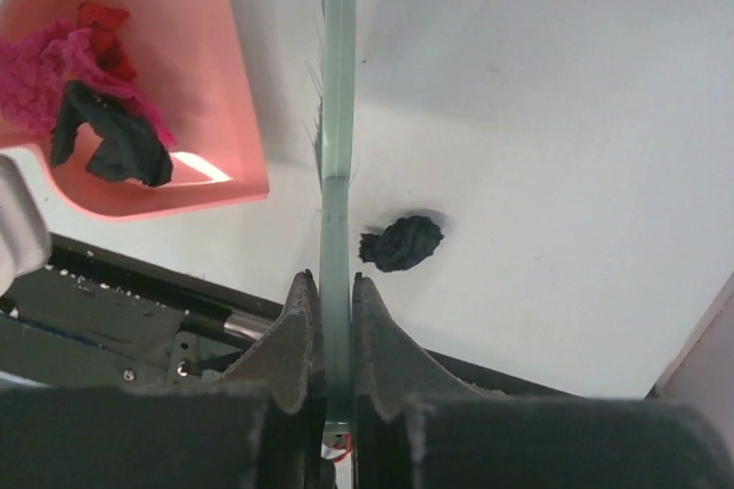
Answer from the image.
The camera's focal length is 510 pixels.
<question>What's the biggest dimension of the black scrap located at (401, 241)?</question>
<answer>2.3 in</answer>
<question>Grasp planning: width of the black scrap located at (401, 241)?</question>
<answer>1.3 in</answer>
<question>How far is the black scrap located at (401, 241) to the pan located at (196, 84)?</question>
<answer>6.5 in</answer>
